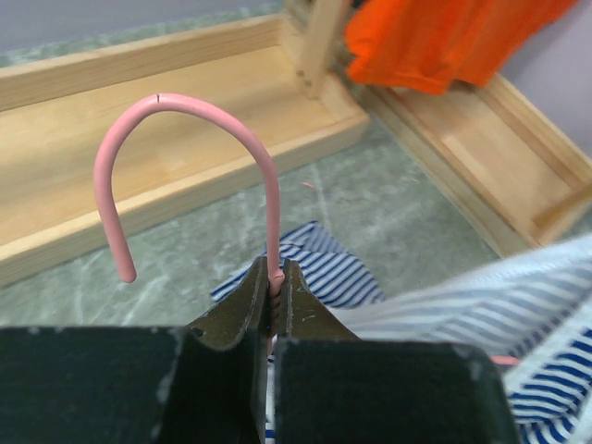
[INFO] distance camera to the point at (435, 229): 50.8 centimetres.
[INFO] distance camera to the point at (18, 289): 36.8 centimetres.
[INFO] distance camera to the point at (178, 129): 48.6 centimetres.
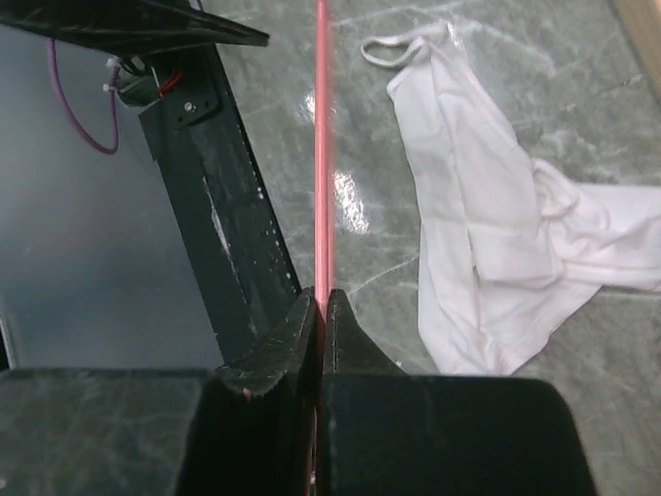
[INFO] distance camera to the point at (264, 88): 46.3 centimetres.
[INFO] distance camera to the point at (521, 141): 37.9 centimetres.
[INFO] distance camera to the point at (523, 296): 37.4 centimetres.
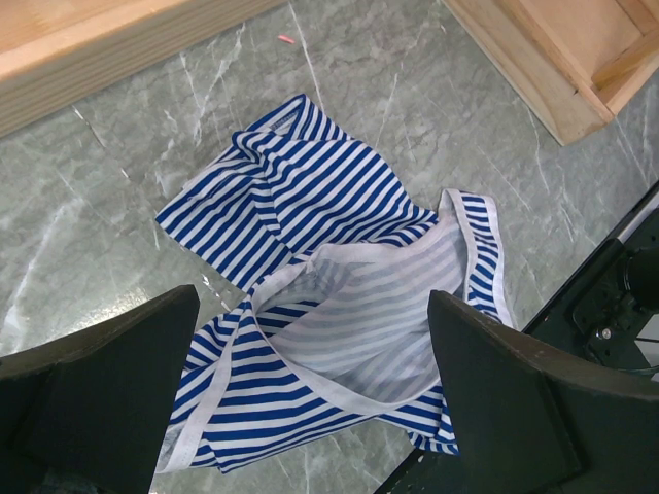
[INFO] distance camera to the point at (489, 388): 9.1 centimetres.
[INFO] distance camera to the point at (139, 451): 10.5 centimetres.
[INFO] distance camera to the point at (72, 32): 25.3 centimetres.
